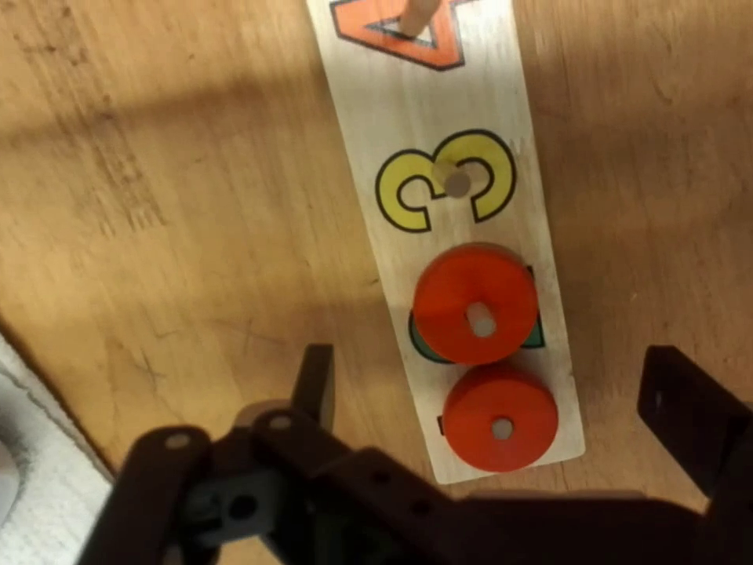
Suppose the red disc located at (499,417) and a cup placed at the exact middle of the image trade positions. Which way does the red disc travel, left or right?
left
With the gripper at the image centre, which of its sides is less likely to bump the red disc, left or right?
left
